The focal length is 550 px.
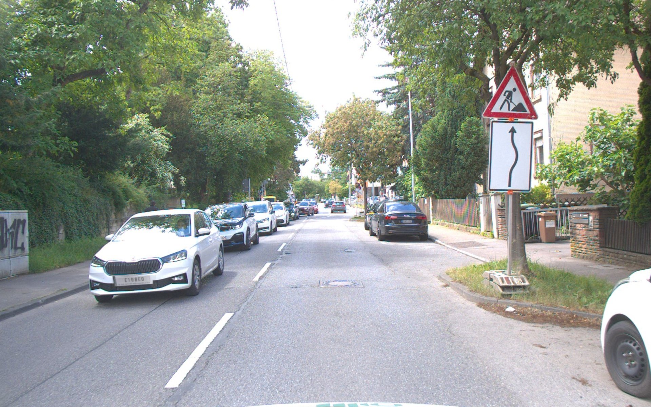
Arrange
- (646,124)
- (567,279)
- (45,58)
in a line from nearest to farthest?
(567,279) → (646,124) → (45,58)

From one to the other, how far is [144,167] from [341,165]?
16681 millimetres

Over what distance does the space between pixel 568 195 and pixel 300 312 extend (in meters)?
16.7

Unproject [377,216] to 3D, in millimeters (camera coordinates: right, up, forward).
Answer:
(1881, -627, 22207)

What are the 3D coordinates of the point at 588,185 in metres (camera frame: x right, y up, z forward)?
(9.99, 0.53, 21.21)

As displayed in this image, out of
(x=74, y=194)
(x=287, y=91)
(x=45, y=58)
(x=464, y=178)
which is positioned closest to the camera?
(x=45, y=58)

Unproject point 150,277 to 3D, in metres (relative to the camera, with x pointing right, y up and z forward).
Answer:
(-2.89, -1.19, 8.78)

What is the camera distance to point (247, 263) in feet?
46.3

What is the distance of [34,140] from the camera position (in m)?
13.0

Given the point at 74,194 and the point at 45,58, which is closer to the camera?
the point at 45,58

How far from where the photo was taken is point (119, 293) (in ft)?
28.7

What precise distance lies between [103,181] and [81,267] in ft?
35.4

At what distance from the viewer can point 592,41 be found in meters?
6.85

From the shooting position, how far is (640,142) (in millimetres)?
11140

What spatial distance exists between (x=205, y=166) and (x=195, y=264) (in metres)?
32.1

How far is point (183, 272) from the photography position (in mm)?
9015

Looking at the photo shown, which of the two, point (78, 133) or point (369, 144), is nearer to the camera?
point (78, 133)

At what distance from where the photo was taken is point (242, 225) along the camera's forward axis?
58.7 ft

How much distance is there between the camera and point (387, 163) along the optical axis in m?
38.5

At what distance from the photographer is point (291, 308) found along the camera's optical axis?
7.91m

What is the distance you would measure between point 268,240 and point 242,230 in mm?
4618

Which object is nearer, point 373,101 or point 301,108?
point 373,101

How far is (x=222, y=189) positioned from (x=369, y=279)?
3925 cm
